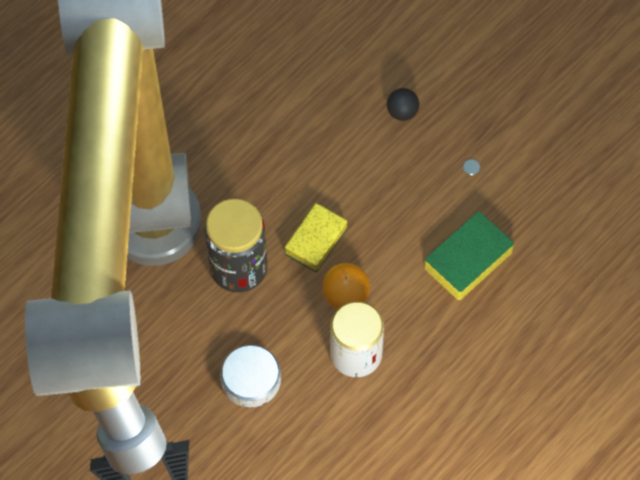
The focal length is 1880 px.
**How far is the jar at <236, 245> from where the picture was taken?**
2.61 m.

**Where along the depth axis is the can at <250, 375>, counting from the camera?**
2.65 m.

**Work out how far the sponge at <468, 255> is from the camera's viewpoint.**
2.73 m.

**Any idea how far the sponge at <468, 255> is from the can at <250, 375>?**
0.36 m.

